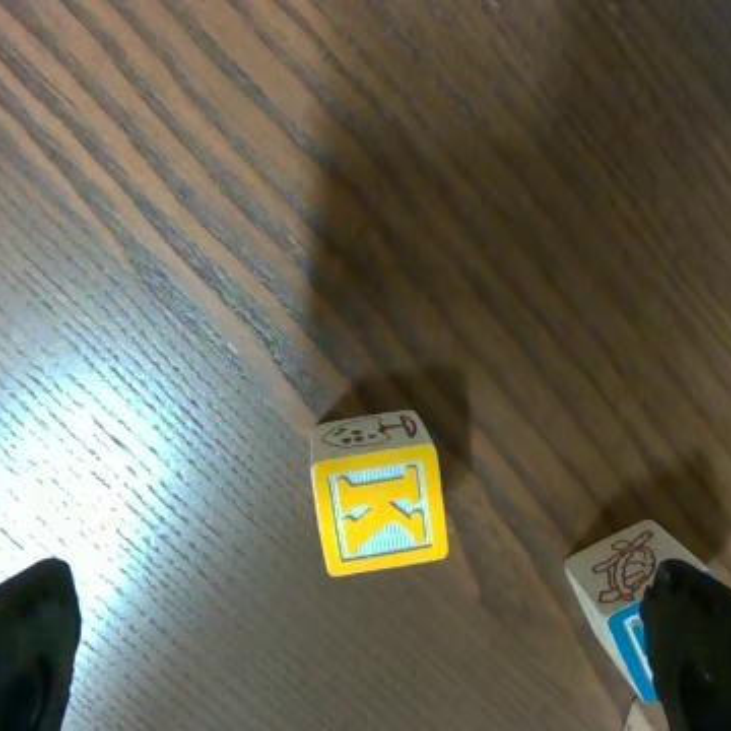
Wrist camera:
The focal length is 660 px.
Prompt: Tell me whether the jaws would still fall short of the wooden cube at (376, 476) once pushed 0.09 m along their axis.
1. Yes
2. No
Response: 2. No

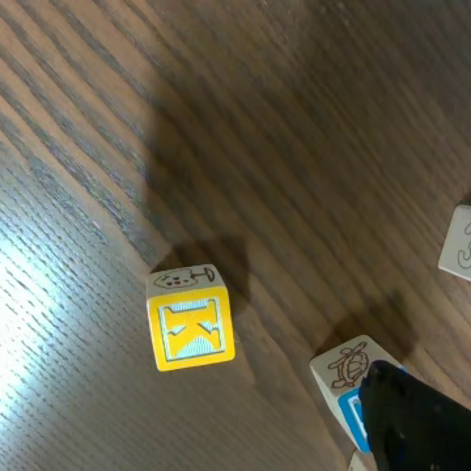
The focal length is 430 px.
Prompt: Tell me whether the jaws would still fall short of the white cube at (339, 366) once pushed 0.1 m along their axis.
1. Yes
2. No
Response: 2. No

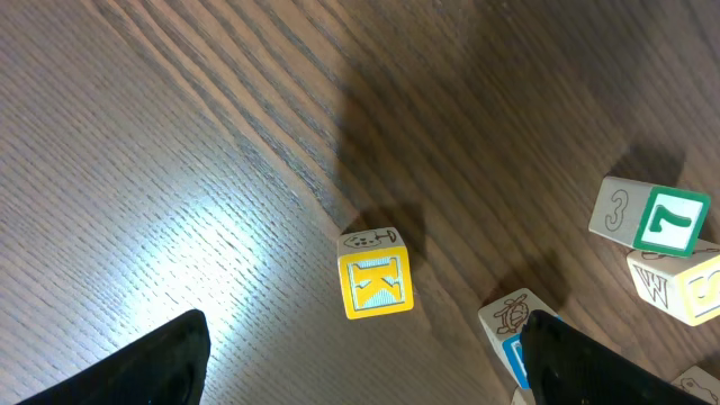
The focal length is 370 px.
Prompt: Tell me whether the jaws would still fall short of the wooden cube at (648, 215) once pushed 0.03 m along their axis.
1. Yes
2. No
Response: 1. Yes

